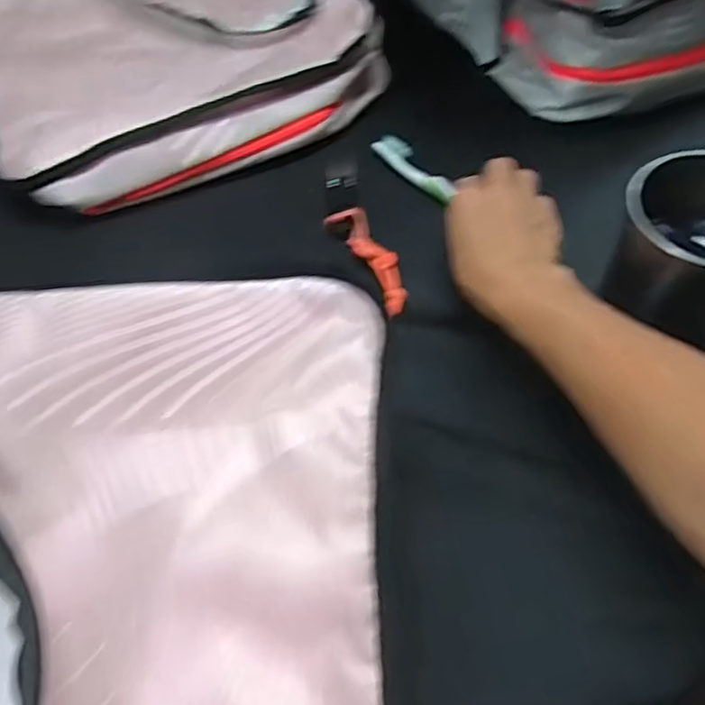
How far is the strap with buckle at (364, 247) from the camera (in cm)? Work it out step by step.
Edges: (327, 167), (394, 316)
Physical size ≈ 12.9 cm
Apparent size = √((394 − 327)² + (316 − 167)²) = 163 px
Focal length ≈ 640 px
Depth = focal length × physical size ÷ apparent size = 640 × 12.9 ÷ 163 = 50.7 cm
